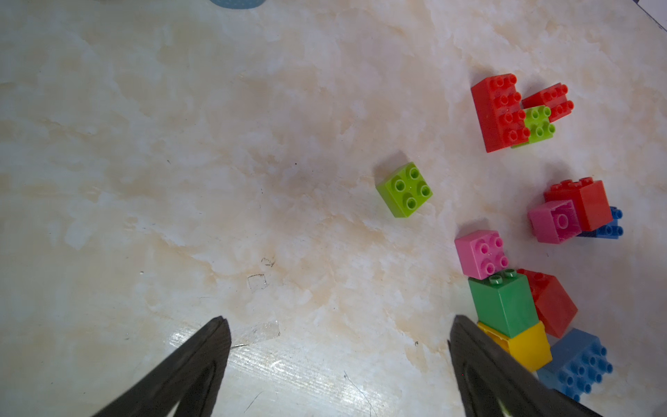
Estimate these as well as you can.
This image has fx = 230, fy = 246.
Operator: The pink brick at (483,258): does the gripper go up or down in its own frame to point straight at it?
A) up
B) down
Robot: B
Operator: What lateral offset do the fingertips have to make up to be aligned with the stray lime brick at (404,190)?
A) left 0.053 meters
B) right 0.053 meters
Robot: B
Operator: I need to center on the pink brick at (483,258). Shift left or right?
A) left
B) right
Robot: B
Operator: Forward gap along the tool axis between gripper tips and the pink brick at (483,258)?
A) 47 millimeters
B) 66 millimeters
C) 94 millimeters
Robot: C
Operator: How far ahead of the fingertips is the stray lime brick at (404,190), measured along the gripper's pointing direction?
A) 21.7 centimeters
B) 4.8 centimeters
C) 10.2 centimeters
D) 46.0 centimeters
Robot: C
